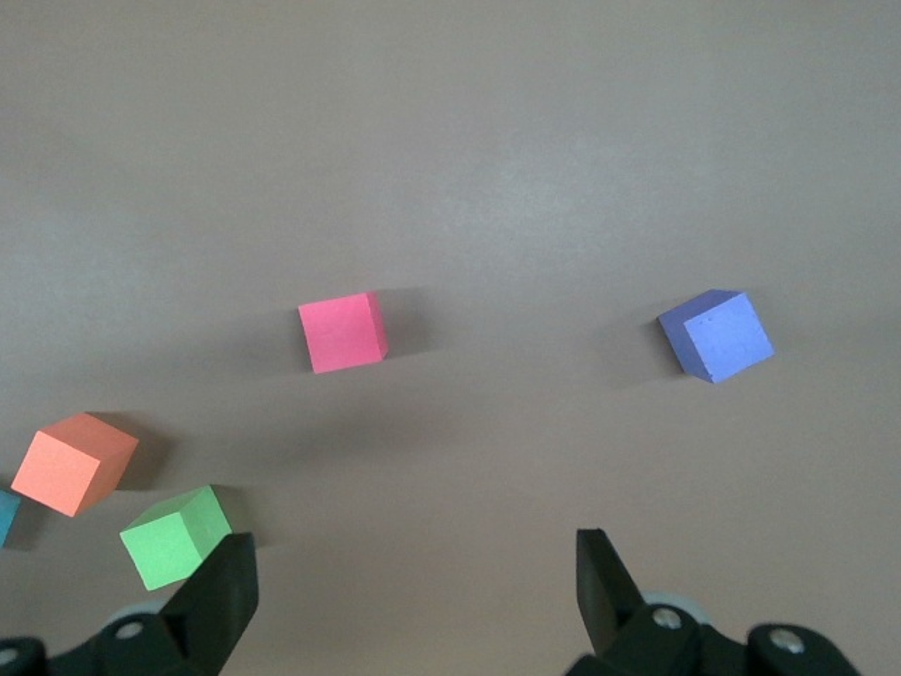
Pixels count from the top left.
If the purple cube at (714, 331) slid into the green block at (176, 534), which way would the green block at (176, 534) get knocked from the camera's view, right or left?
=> left
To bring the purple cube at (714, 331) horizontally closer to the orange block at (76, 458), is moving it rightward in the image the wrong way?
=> yes
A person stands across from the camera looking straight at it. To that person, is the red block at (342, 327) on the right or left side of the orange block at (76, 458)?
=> left
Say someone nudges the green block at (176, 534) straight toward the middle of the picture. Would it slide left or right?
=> right
